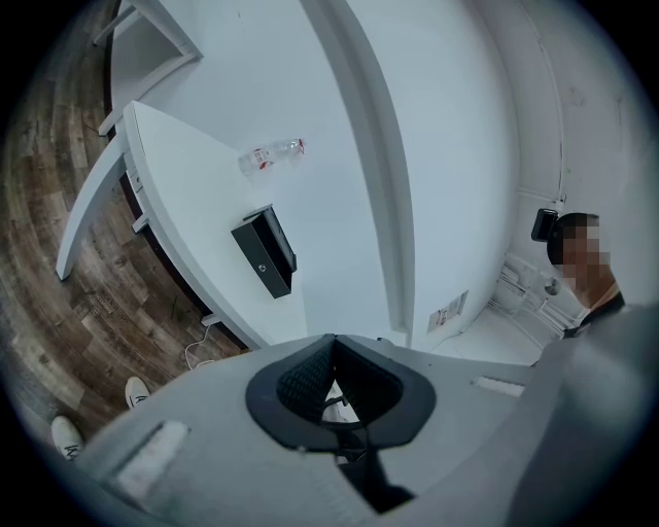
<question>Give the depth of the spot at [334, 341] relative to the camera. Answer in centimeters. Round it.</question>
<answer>10 cm.</answer>
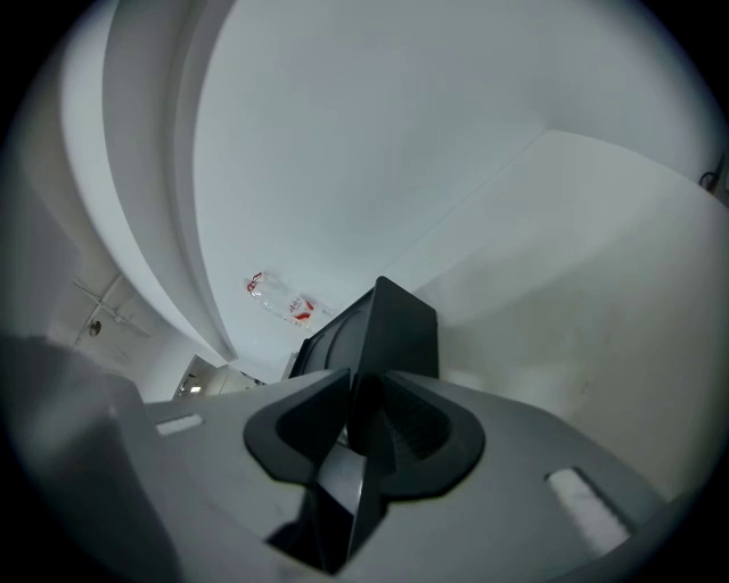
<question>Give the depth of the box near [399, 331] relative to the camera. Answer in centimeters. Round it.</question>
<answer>14 cm.</answer>
